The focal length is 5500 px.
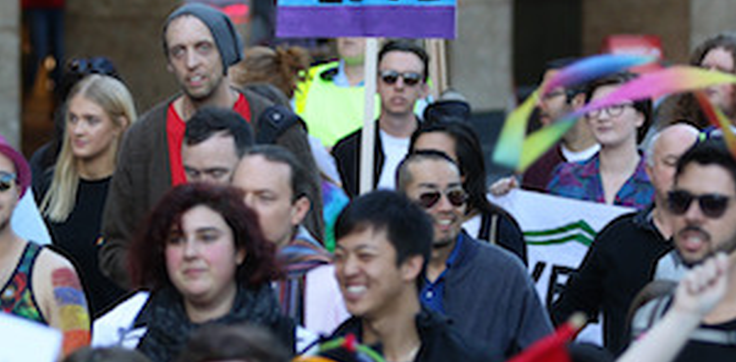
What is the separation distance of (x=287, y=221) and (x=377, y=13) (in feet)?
12.1

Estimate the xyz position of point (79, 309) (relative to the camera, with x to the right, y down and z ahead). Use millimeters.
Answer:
(-807, 359, 15357)

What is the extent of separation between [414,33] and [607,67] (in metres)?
7.15

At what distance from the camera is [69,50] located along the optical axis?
130 feet

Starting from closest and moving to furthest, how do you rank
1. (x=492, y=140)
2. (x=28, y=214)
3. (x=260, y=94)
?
(x=28, y=214) < (x=260, y=94) < (x=492, y=140)

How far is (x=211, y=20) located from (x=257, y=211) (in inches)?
143

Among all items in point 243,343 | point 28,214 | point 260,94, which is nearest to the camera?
point 243,343

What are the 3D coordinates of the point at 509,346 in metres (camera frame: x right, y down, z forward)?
(0.39, 0.45, 14.99)

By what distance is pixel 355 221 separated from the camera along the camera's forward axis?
45.8 feet

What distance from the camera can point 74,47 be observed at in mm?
39595

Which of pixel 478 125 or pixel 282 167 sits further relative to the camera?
pixel 478 125

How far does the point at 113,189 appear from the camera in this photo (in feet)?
61.1

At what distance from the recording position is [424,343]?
45.0 feet

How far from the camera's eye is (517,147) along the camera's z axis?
11599 millimetres

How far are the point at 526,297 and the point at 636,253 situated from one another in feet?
2.15

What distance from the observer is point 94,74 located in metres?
20.9

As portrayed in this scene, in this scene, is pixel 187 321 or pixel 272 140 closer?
pixel 187 321

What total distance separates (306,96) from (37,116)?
68.9ft

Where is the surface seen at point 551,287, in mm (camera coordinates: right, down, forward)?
(627, 364, 18815)

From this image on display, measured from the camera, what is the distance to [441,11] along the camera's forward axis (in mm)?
19652

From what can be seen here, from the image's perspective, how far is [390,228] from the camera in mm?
13854

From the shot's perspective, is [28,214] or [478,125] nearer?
[28,214]

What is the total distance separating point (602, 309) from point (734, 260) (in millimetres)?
3040
